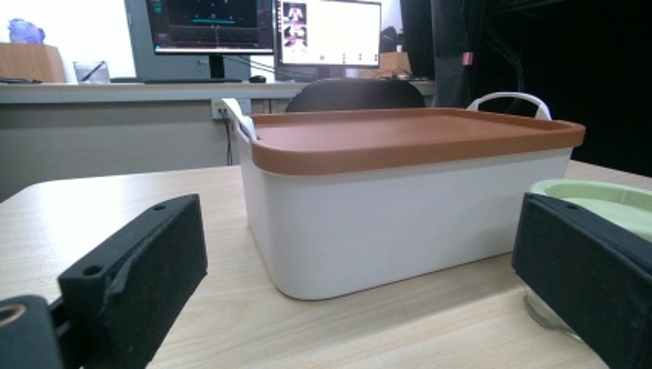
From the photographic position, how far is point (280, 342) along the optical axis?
180 mm

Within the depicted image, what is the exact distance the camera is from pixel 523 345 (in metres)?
0.177

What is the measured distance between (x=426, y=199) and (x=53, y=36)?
463.4 centimetres

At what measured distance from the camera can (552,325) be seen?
18.6 centimetres

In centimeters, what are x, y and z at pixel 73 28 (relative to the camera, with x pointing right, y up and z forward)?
(-267.5, 165.2, 349.5)

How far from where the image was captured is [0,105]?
1.182 m

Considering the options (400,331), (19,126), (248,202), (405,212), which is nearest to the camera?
(400,331)

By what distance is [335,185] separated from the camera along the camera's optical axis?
18.3cm

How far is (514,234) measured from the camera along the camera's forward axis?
263 mm

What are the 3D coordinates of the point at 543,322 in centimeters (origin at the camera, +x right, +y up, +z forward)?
(12.4, -7.9, 19.0)

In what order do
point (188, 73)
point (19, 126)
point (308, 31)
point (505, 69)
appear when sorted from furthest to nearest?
1. point (188, 73)
2. point (308, 31)
3. point (505, 69)
4. point (19, 126)

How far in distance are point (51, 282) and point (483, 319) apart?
0.948 feet

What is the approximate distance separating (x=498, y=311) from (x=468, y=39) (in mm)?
1458

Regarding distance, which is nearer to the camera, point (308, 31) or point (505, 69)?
point (505, 69)

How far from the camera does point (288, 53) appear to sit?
1751 mm

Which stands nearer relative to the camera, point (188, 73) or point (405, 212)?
point (405, 212)

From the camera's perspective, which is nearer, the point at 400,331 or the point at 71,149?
the point at 400,331

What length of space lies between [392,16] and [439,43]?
1665 mm

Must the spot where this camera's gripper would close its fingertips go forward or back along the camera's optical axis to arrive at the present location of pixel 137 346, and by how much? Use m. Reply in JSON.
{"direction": "back", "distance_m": 0.049}

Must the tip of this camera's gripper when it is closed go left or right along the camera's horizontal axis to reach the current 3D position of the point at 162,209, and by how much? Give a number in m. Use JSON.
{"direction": "left", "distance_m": 0.050}

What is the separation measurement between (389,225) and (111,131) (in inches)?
57.26

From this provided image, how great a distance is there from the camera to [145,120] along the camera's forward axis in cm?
135.5

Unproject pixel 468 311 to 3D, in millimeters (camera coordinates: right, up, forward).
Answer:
(87, -78, 204)

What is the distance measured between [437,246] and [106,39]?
450.1 centimetres

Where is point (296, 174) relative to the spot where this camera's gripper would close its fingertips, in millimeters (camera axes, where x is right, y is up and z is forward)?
(-25, 13, 58)

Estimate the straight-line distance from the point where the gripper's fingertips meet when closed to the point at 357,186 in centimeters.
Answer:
7.5

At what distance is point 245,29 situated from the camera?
1708 millimetres
